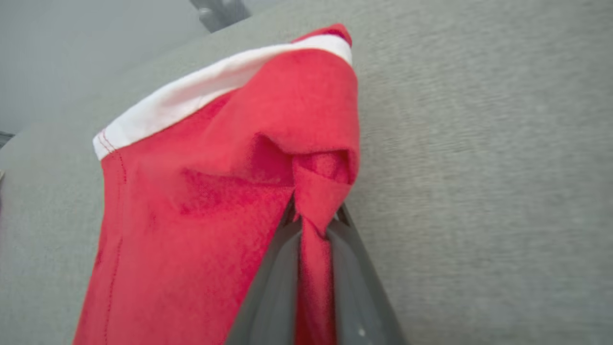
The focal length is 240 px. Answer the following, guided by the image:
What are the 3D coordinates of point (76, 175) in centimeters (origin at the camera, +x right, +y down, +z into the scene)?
(-21.9, 0.2, 22.0)

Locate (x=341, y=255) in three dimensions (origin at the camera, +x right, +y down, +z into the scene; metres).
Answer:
(0.010, 0.024, 0.069)

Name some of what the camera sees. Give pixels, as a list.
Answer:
- garment (191, 201)

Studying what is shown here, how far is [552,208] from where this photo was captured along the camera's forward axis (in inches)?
3.69

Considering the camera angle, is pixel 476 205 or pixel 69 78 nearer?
pixel 476 205

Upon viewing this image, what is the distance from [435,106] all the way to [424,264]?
79 millimetres

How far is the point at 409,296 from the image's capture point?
0.102 metres

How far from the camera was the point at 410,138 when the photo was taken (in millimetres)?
122

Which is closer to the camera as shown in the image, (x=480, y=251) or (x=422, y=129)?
(x=480, y=251)

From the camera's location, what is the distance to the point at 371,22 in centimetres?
15.9

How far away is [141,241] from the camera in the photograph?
0.141m

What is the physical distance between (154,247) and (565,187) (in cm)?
20.1

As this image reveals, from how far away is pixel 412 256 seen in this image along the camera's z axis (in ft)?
0.347

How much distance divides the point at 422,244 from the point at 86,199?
0.851ft

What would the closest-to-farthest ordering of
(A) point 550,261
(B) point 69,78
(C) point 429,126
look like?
(A) point 550,261 < (C) point 429,126 < (B) point 69,78

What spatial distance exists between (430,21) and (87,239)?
0.958ft

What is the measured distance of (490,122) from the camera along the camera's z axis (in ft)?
0.367

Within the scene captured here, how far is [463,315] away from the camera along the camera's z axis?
0.094m
